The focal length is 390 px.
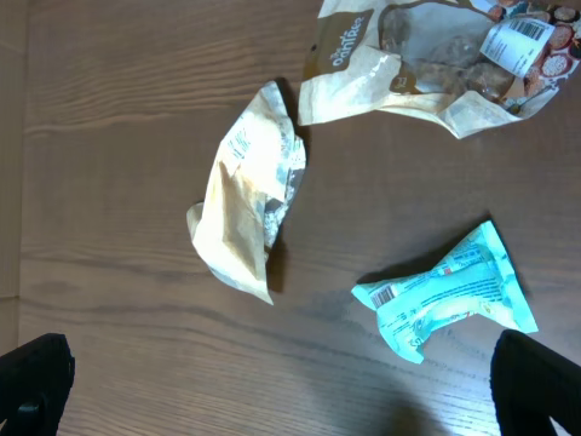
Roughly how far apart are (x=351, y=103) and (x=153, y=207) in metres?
0.271

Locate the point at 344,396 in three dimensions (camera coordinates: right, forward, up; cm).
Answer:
(5.1, 38.5, -17.3)

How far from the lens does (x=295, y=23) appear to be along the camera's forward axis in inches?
16.34

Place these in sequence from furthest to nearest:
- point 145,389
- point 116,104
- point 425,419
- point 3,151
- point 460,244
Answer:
point 3,151
point 116,104
point 145,389
point 425,419
point 460,244

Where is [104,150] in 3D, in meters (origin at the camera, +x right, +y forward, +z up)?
(-0.253, 0.514, 0.091)

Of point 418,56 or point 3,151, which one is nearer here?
point 418,56

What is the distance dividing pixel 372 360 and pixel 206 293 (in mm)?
193

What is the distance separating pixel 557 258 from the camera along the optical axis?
0.326m

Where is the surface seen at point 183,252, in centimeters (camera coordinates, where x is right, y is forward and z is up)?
(-12.8, 46.0, -4.1)

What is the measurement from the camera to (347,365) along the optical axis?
38.5 centimetres

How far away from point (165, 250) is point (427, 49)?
35.0 centimetres

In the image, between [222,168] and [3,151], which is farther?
[3,151]

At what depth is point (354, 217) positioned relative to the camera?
385mm

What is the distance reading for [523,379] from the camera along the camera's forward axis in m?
0.082

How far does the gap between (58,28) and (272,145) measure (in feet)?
1.435

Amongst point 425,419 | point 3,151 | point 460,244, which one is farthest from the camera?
point 3,151

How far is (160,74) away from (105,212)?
0.195m

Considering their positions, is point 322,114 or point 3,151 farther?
point 3,151

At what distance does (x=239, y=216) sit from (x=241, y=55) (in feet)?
0.623

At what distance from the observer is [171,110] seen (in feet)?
1.553

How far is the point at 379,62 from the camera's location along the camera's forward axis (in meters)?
0.335

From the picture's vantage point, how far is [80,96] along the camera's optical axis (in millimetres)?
536

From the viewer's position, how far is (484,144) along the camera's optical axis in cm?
34.7
